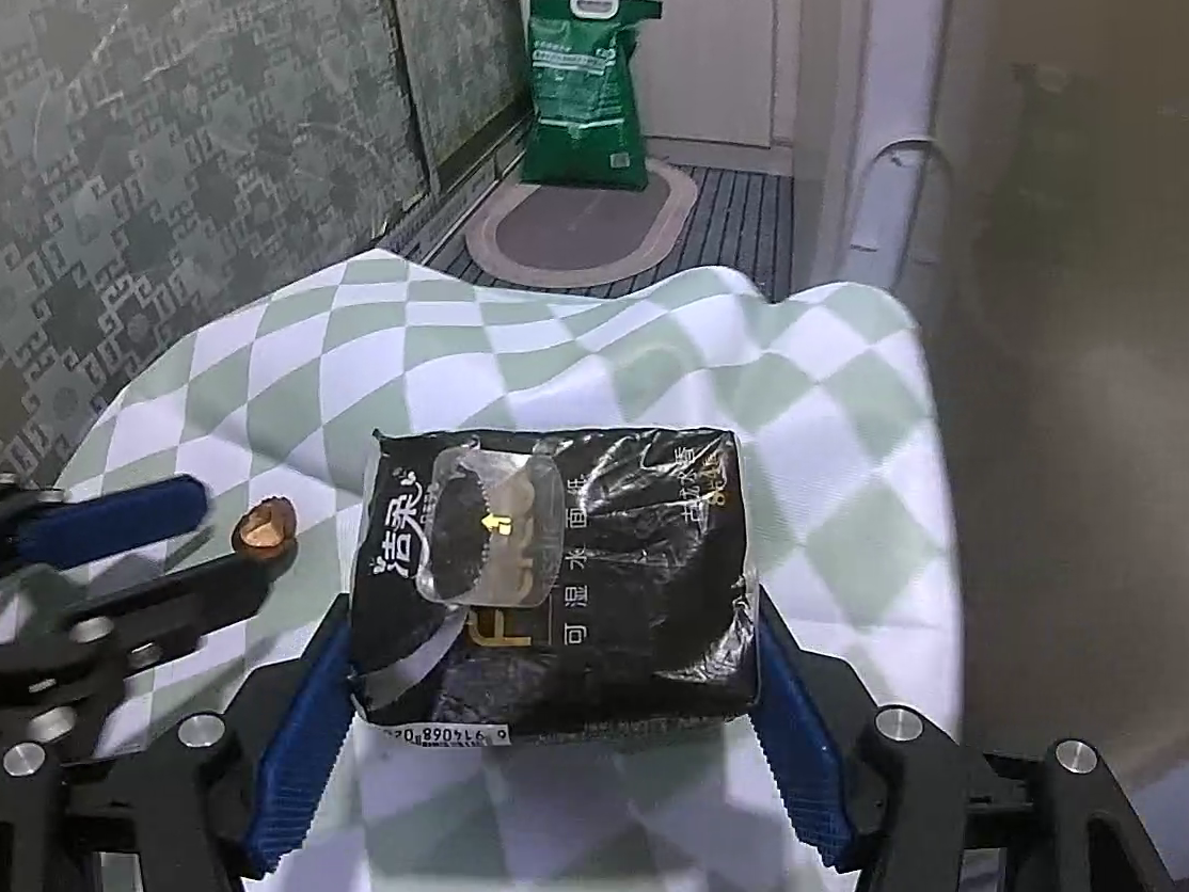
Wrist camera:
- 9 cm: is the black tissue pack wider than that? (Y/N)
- N.
